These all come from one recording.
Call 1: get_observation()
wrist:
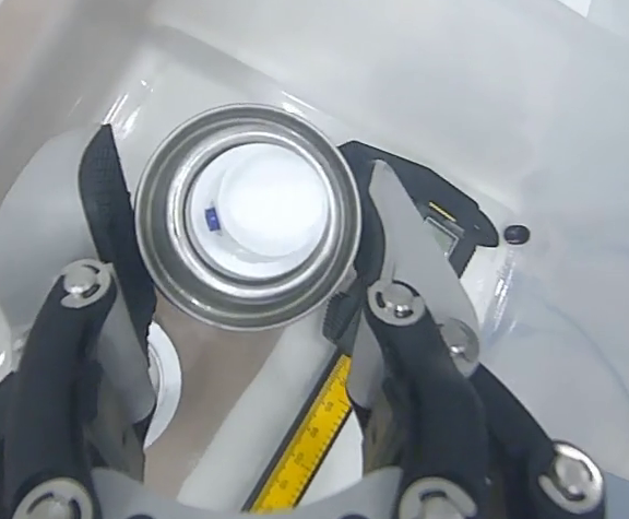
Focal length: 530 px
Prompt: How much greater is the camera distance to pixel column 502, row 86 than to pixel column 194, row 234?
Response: 5.2 cm

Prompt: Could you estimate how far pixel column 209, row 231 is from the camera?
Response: 9.6 cm

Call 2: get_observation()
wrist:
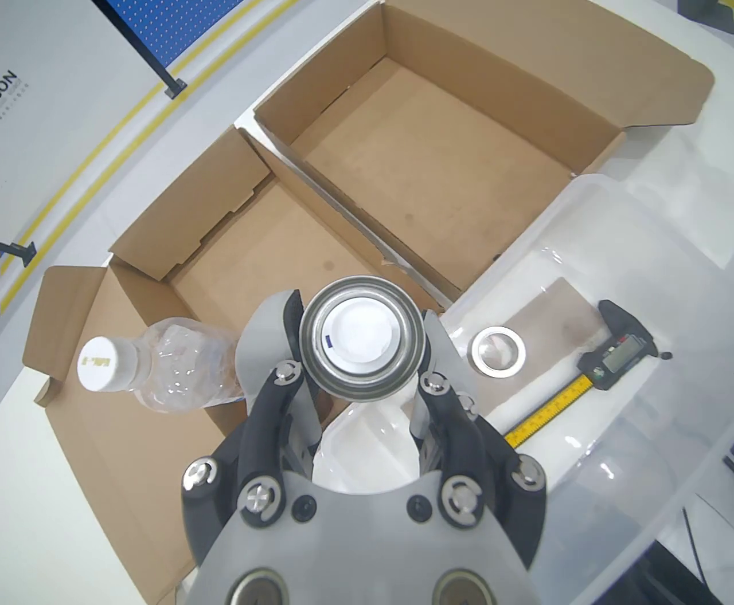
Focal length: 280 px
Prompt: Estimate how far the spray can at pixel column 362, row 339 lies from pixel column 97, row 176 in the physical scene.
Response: 240.5 cm

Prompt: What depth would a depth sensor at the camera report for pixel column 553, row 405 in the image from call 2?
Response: 24.9 cm

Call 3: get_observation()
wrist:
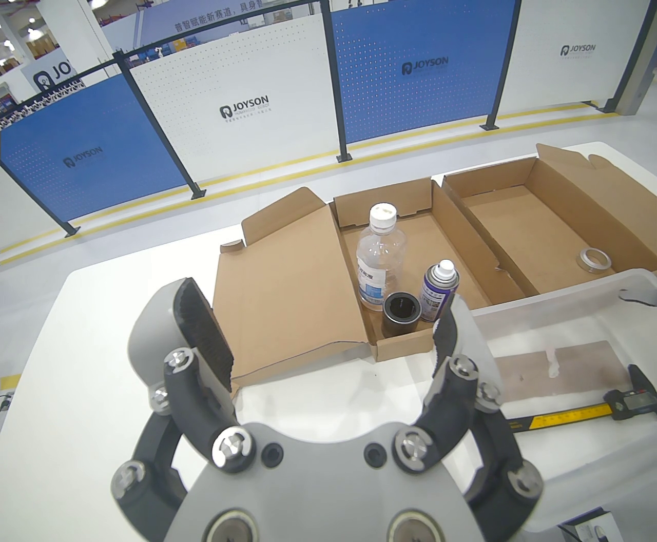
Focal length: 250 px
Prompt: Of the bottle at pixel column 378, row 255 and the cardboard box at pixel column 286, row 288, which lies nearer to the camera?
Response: the bottle

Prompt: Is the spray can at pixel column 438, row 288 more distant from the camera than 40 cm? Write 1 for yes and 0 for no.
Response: 0

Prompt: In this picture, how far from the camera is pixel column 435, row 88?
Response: 201.4 cm

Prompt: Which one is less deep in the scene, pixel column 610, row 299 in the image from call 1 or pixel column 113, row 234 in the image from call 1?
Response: pixel column 113, row 234 in the image from call 1

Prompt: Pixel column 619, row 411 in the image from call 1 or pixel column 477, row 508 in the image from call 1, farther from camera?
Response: pixel column 619, row 411 in the image from call 1

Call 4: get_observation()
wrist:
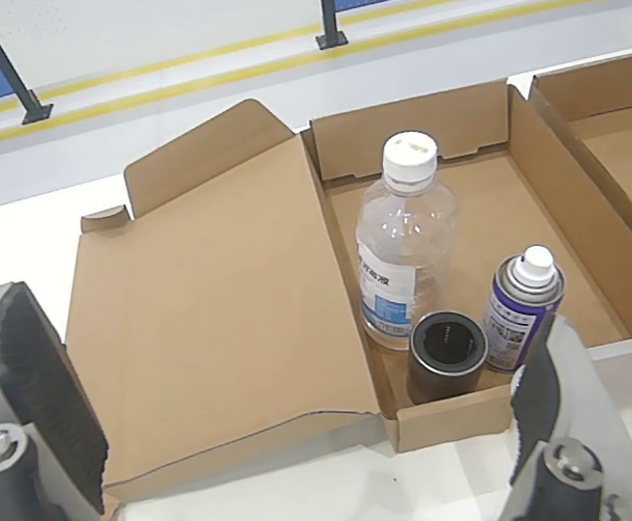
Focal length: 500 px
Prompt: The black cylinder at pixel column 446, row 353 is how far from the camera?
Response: 34.6 cm

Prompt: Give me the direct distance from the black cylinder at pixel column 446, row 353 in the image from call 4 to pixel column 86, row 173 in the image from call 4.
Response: 202.9 cm

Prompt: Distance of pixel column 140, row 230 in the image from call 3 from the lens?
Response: 224.1 cm

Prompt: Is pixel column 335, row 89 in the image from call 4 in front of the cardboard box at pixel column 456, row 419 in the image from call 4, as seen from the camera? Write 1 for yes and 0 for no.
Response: 0

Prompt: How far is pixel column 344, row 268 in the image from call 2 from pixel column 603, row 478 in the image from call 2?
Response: 31.7 cm

